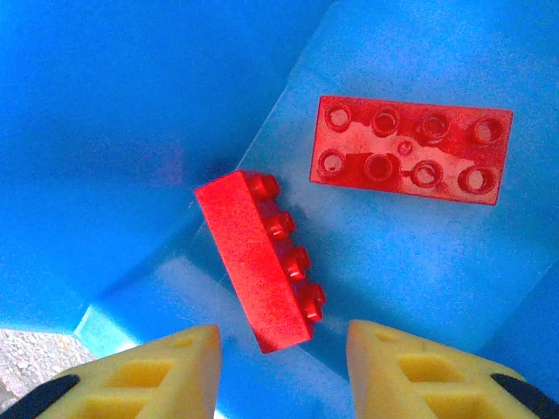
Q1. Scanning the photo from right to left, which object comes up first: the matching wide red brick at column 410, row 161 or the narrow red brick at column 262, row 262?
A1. the matching wide red brick

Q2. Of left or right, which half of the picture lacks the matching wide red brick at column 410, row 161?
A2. left

